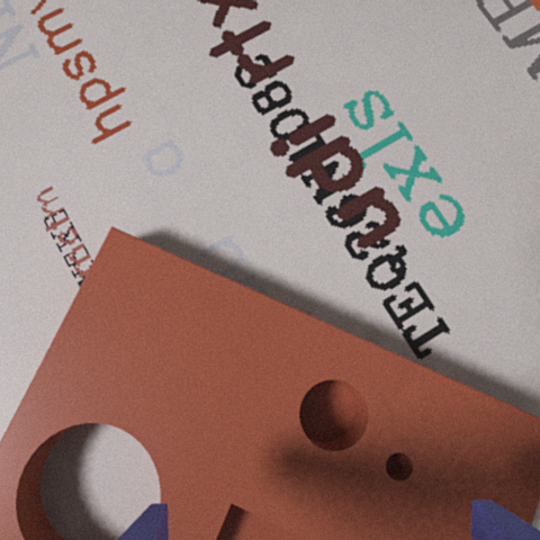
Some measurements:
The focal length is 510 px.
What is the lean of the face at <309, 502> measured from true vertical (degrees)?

90

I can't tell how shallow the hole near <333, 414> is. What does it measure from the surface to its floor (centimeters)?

1.7

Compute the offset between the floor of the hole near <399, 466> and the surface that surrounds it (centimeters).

0.8

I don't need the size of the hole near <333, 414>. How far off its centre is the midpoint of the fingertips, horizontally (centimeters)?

2.1

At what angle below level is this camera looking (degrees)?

79

